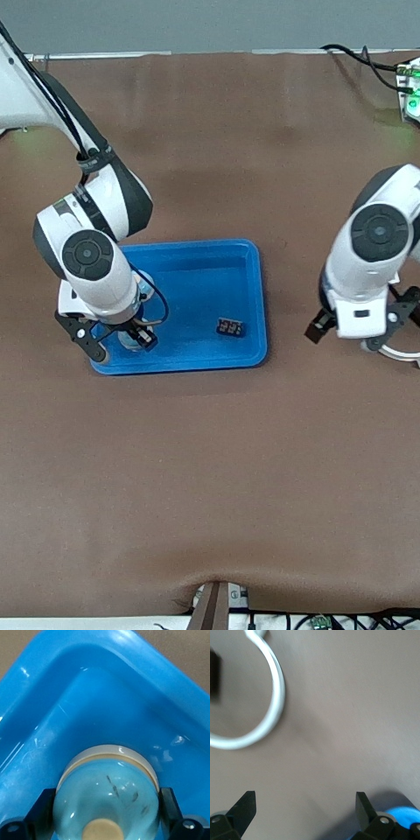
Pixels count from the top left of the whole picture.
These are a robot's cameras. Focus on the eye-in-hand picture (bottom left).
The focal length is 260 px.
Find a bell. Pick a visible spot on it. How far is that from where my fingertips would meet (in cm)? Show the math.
Where the fingertips would meet: at (107, 798), depth ≈ 16.4 cm
Bell: at (107, 794), depth ≈ 12.4 cm
Forward = object depth - fingertip depth = 12.4 - 16.4 = -4.0 cm
Right of the fingertips ≈ 0.3 cm
Down from the fingertips ≈ -1.7 cm
Straight-line distance = sqrt(forward^2 + right^2 + down^2) = sqrt((-4.0)^2 + 0.3^2 + (-1.7)^2) = 4.4 cm
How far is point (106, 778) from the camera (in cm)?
12.7
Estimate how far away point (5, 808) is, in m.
0.163
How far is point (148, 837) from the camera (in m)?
0.129
